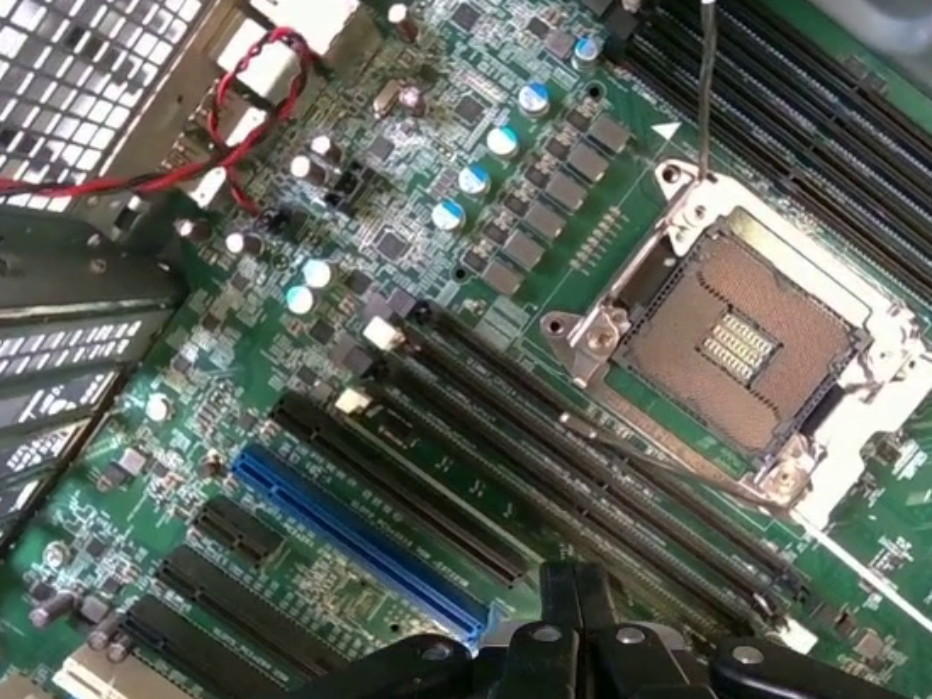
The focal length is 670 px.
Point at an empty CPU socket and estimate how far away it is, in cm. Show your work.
Location: (741, 340)
Endpoints: (663, 287), (816, 403)
Size in pixels = sqrt((816 - 663)^2 + (403 - 287)^2) = 192 px
True size ≈ 5.8 cm
Distance = focal length * true size / size in pixels = 670 * 5.8 / 192 = 20.2 cm
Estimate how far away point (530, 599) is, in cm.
21.0
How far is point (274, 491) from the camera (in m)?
0.20
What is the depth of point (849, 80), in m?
0.19
